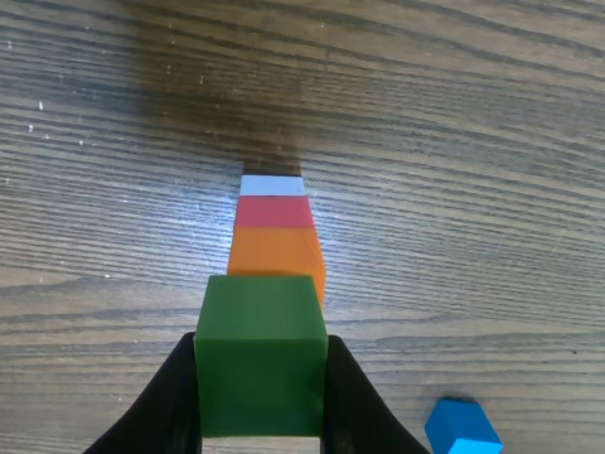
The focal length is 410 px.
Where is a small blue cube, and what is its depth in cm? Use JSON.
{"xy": [463, 426], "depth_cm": 22.0}
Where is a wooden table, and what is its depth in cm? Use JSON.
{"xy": [8, 189], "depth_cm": 18.0}
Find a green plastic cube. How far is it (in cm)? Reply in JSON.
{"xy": [260, 320], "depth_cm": 8.6}
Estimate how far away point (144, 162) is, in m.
0.175
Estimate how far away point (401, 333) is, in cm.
21.3
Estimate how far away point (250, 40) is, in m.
0.154
